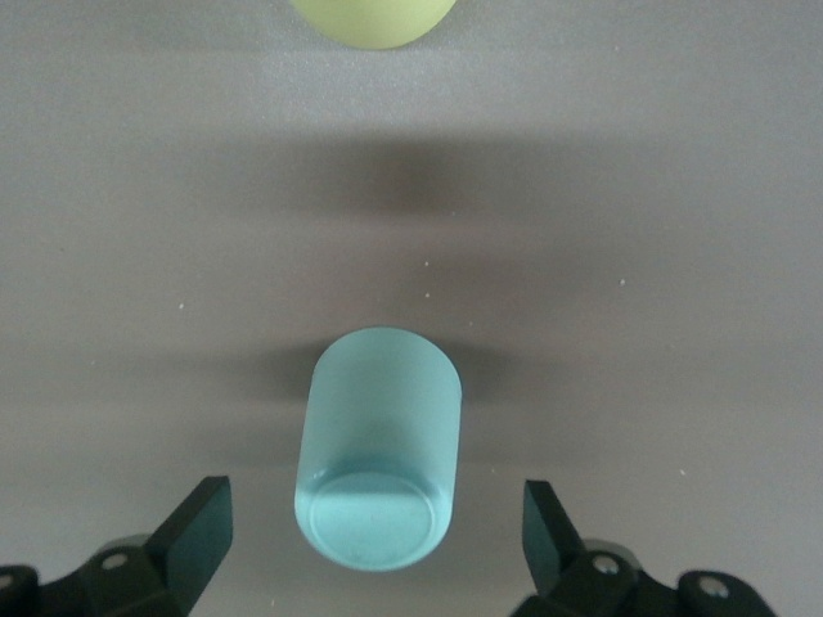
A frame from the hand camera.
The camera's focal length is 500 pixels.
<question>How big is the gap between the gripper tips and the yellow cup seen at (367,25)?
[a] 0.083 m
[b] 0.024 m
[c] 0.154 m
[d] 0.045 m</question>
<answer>c</answer>
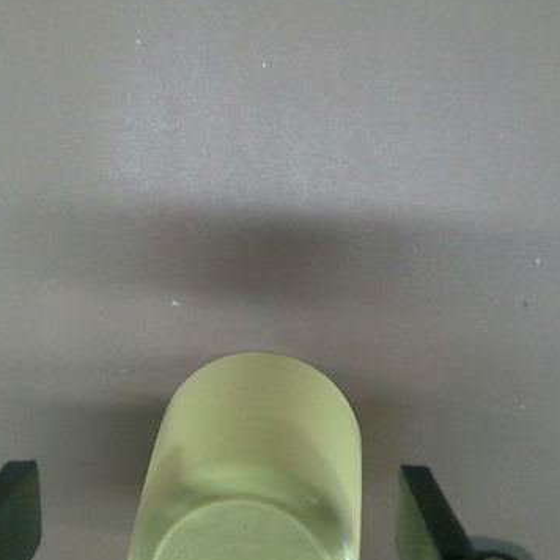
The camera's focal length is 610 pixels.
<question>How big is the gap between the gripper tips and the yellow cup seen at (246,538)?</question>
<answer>0.023 m</answer>
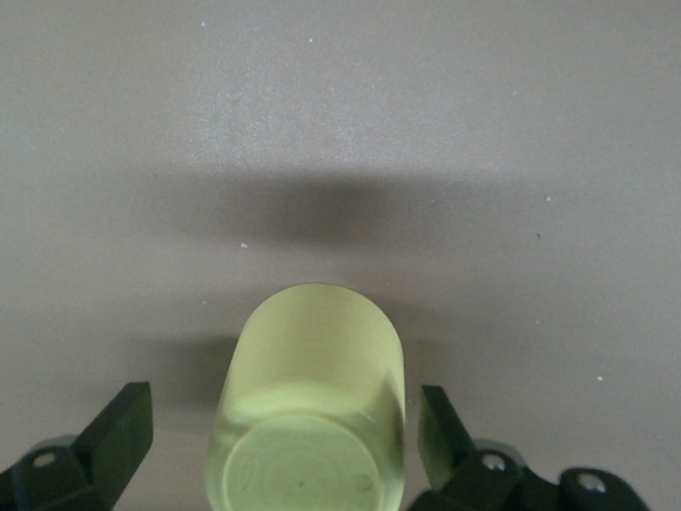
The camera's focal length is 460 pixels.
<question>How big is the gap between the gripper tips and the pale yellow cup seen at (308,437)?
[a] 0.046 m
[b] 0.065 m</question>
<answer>a</answer>
